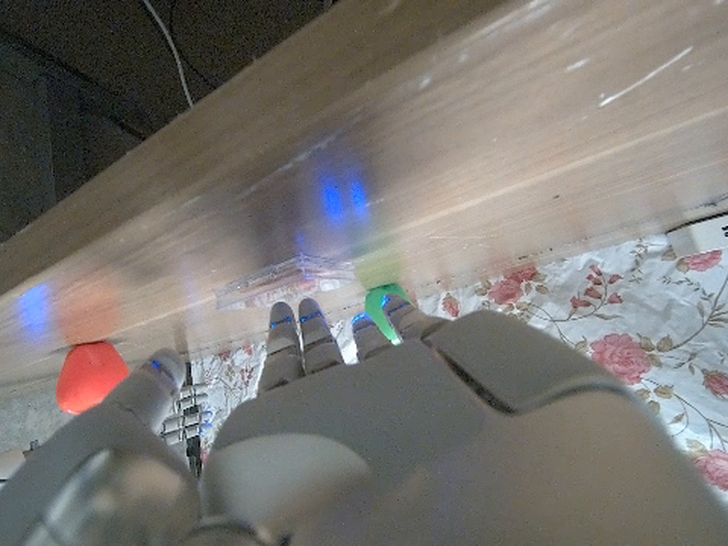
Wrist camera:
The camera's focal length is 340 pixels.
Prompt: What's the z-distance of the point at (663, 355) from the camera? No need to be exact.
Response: The depth is 633 mm.

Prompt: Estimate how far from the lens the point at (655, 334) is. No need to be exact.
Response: Estimated at 647 mm.

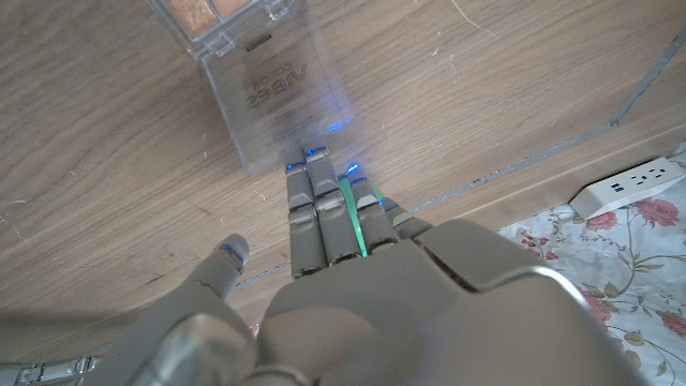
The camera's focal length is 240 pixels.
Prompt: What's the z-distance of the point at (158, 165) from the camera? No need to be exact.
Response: The depth is 194 mm.

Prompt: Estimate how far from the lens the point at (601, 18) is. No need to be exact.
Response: Estimated at 193 mm.

